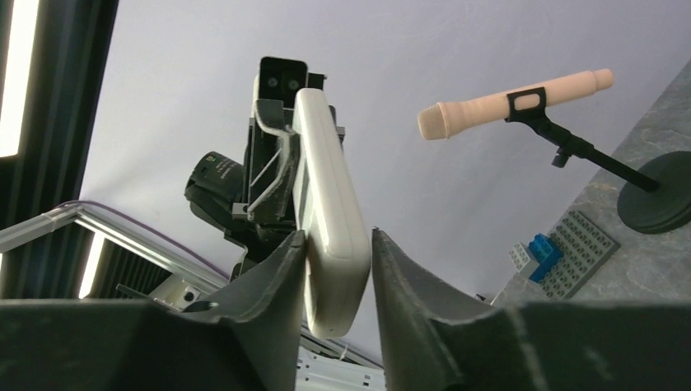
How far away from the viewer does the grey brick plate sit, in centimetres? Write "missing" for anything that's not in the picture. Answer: 56.1
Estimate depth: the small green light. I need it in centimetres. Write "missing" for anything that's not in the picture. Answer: missing
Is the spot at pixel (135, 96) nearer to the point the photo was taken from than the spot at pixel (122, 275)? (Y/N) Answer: Y
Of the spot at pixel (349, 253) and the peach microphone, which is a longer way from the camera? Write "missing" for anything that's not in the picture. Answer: peach microphone
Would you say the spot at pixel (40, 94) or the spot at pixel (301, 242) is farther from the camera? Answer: spot at pixel (40, 94)
